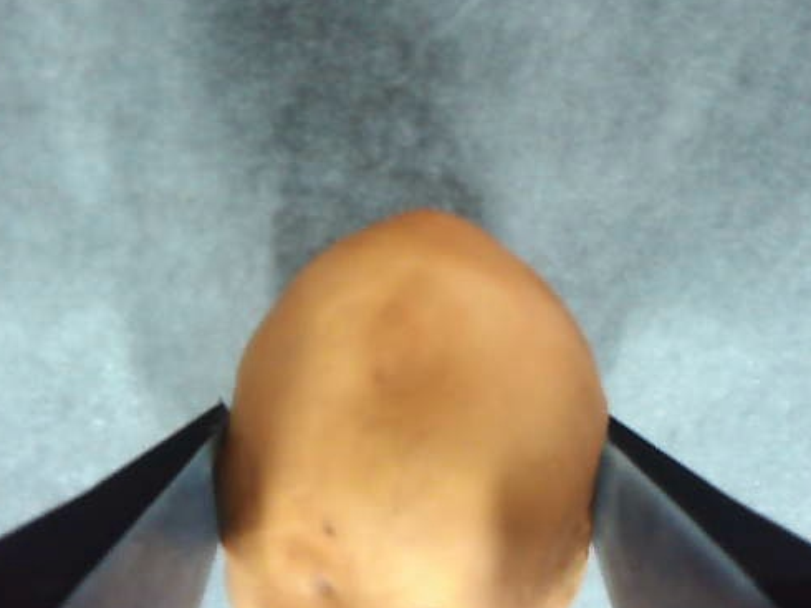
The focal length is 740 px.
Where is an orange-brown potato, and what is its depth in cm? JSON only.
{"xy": [411, 454], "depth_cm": 9.4}
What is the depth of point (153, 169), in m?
0.131
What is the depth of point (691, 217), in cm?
14.1
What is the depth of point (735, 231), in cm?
14.3
